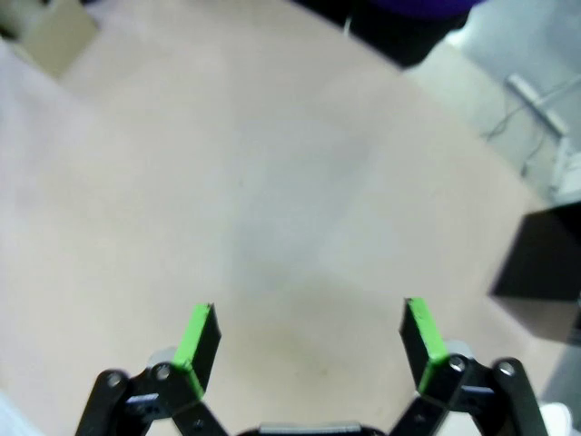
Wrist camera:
Input: 15 cm — is the black box closer than that to the camera?
Output: no
Input: Which has the lower depth value, pixel [561, 288] or pixel [453, 192]?
Output: pixel [561, 288]
Input: Is pixel [533, 208] farther from the camera than pixel [39, 240], or is it the other way around?
Output: pixel [533, 208]
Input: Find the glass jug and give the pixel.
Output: I don't see a glass jug.
